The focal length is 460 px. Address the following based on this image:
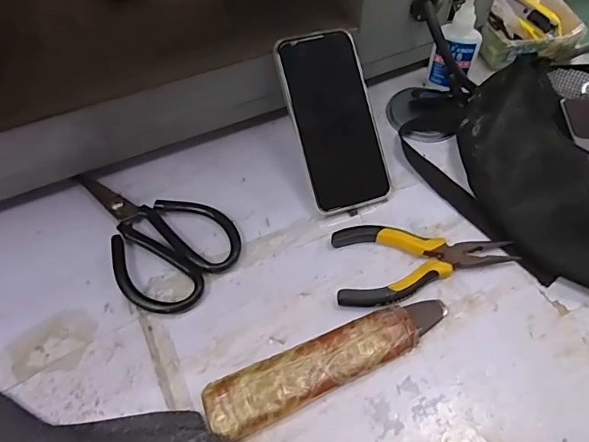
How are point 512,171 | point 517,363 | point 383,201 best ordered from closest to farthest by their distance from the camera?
point 517,363
point 512,171
point 383,201

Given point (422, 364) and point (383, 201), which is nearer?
point (422, 364)

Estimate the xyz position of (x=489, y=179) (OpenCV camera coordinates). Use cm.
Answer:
(17.7, -3.8, 40.3)

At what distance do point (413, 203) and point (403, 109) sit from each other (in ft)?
0.410

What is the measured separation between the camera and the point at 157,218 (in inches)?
16.62

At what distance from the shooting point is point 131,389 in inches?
13.90

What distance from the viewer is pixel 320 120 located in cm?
41.7

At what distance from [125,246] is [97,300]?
0.050 metres

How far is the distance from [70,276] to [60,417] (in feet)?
0.356

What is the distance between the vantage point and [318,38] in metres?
0.410

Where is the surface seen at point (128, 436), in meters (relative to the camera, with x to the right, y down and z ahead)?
(-0.109, 0.143, 0.332)

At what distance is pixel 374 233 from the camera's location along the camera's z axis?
40.2 centimetres

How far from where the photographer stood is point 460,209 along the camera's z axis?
42.4cm

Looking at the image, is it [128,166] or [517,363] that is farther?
[128,166]

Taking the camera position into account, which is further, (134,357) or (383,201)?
(383,201)

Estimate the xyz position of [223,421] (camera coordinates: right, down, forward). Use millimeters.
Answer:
(-46, 133, 325)

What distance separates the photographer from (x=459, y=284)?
38.7 centimetres

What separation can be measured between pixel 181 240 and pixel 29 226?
0.135 m

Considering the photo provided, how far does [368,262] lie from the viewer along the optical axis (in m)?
0.401

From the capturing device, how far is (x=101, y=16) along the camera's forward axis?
1.409 feet

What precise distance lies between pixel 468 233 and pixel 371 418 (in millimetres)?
181

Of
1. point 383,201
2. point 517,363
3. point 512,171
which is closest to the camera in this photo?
point 517,363

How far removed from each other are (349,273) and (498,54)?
331 mm
